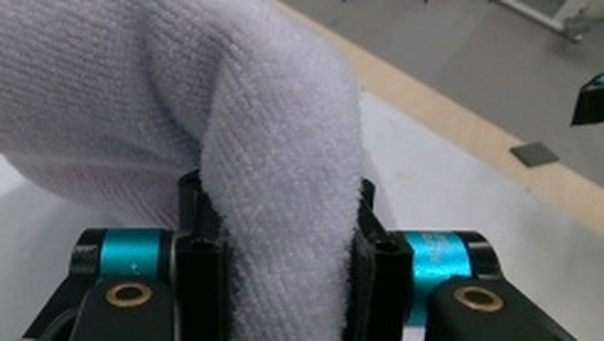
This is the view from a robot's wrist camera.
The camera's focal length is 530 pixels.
From the viewpoint of this photo, the point at (480, 42) is 252.0 centimetres away.
The point at (3, 239) and the point at (556, 302) are 27.2 centimetres apart.
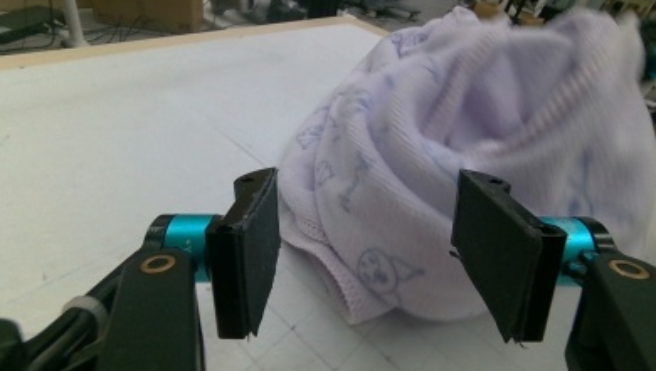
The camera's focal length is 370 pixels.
From the viewpoint of this photo, the point at (137, 150) is 22.2 centimetres away.
The point at (229, 356) and the point at (429, 296) are 7.9 centimetres apart.
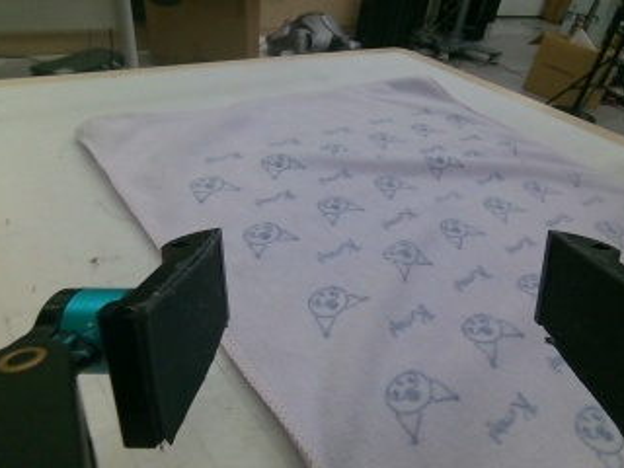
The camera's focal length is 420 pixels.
From the viewpoint of this photo, the point at (248, 112) is 37.7 centimetres away.
The point at (69, 149) and the point at (418, 119) are 29.5 centimetres apart.
